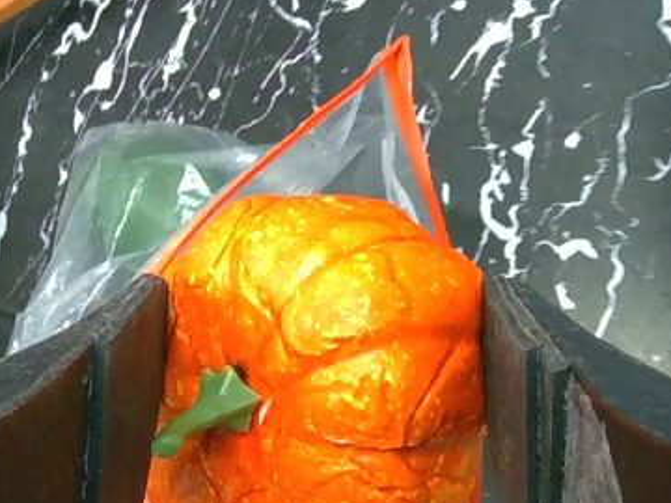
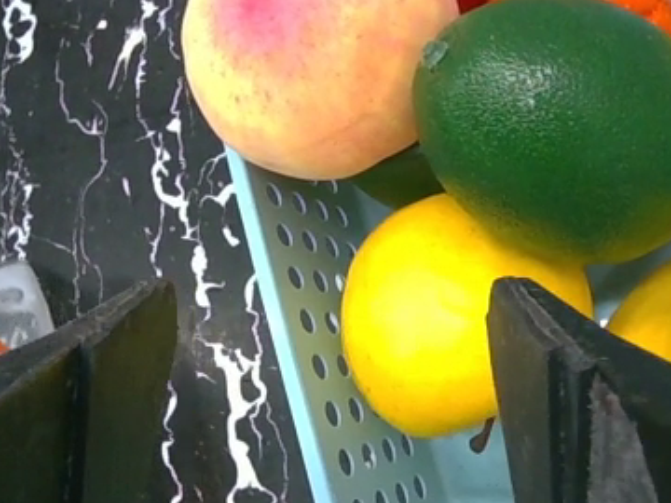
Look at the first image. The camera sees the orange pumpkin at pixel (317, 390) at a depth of 12.4 centimeters.
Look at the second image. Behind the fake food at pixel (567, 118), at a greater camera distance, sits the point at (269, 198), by 9.1 centimeters.
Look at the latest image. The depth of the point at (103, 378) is 11.0 centimeters.
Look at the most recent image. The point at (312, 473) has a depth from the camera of 21.2 centimeters.
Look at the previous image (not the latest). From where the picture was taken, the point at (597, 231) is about 29.5 centimeters away.
